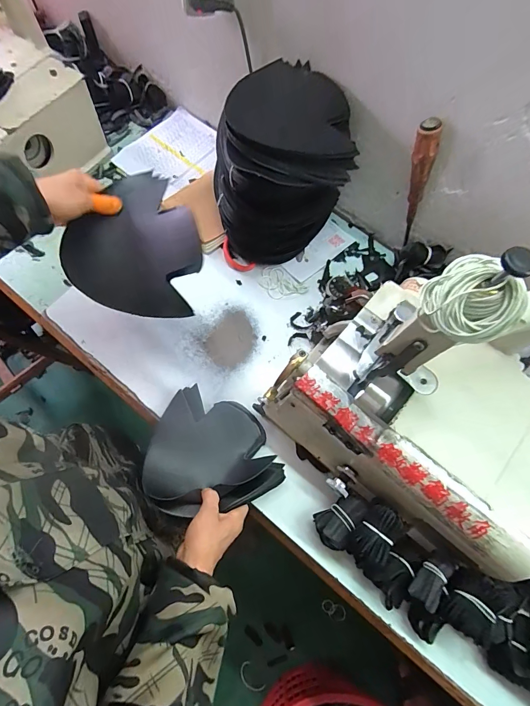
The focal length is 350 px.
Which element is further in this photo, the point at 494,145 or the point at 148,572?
the point at 494,145

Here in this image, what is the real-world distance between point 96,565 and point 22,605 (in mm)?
71

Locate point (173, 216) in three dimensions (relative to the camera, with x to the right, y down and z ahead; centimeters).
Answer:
(-12.8, -18.4, 47.5)

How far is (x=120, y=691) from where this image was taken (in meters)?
0.285

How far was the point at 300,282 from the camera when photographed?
672mm

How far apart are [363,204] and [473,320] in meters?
0.491

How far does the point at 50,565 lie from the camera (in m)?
0.244

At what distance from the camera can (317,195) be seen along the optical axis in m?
0.564

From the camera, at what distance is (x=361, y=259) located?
70.5 centimetres

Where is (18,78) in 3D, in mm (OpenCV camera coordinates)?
(-426, -468, 589)

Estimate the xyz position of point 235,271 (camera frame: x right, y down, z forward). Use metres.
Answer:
(-0.061, -0.151, 0.665)

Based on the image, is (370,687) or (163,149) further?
(370,687)

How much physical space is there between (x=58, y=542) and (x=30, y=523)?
2.8 cm

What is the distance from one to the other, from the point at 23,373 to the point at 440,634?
127.3 cm

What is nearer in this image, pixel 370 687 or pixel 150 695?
pixel 150 695

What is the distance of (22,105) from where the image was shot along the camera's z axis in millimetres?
572

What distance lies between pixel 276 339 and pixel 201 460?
25.2cm

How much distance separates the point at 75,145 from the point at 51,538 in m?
0.705

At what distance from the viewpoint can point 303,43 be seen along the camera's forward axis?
56.2 cm

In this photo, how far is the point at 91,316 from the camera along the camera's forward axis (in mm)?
595

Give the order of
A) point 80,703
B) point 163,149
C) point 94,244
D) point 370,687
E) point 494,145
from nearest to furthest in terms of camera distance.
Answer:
1. point 80,703
2. point 94,244
3. point 494,145
4. point 163,149
5. point 370,687

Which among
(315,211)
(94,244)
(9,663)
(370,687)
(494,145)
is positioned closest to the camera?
(9,663)

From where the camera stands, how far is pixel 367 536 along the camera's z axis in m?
0.456
